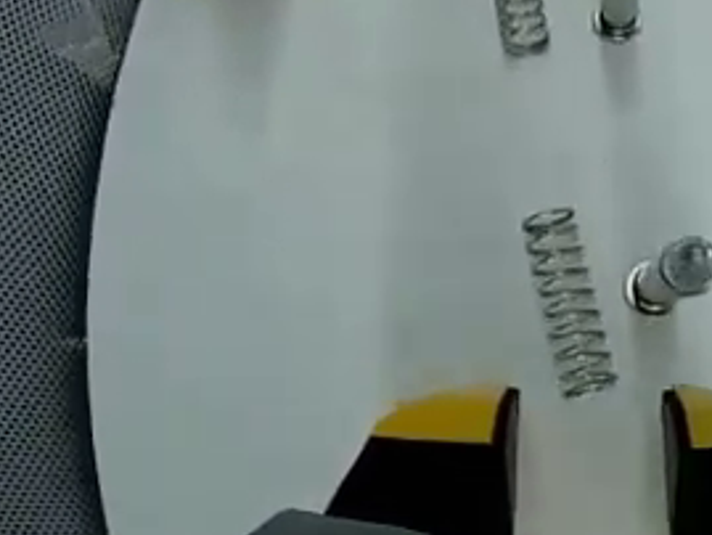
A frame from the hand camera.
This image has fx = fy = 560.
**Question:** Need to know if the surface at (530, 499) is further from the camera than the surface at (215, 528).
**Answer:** no

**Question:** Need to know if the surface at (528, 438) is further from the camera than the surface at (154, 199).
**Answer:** no

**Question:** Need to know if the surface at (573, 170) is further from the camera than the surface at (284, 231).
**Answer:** no

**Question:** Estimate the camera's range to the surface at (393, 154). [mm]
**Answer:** 173 millimetres

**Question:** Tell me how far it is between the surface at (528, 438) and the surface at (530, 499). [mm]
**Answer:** 18 millimetres

